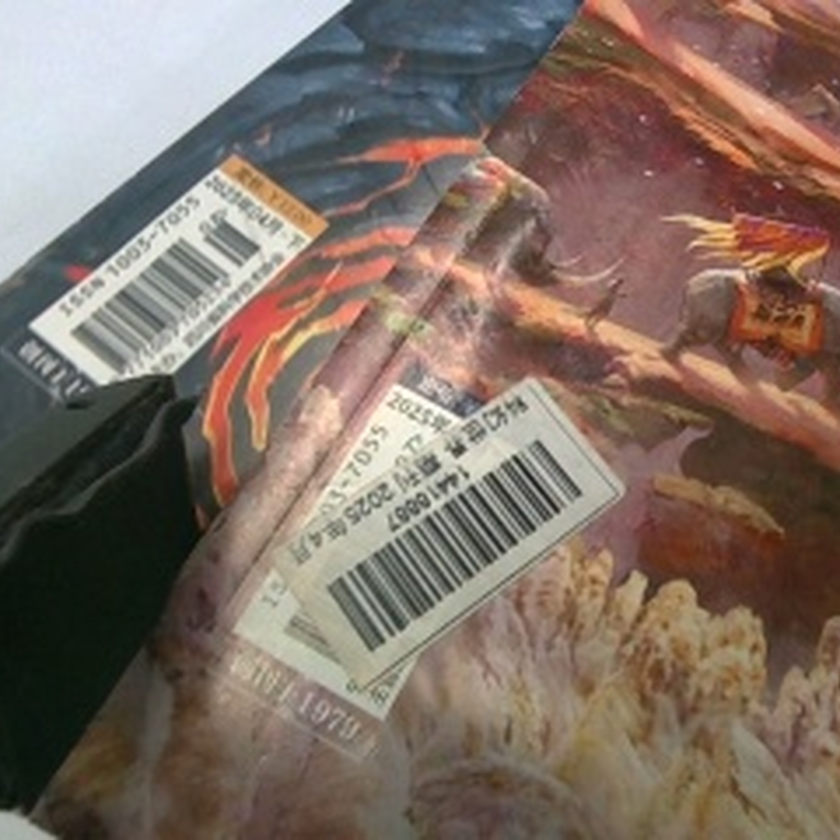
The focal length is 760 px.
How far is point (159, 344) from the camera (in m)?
0.10
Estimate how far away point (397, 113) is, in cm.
12.3
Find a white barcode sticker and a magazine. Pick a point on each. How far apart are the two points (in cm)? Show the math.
White barcode sticker: at (390, 568), depth: about 8.6 cm
Magazine: at (201, 285), depth: about 10.9 cm
Difference across the image: about 4.7 cm
Depth difference = 10.9 - 8.6 = 2.3 cm
Straight-line distance = sqrt(difference across the image^2 + depth difference^2) = sqrt(4.7^2 + 2.3^2) = 5.2 cm
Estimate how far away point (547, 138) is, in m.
0.11
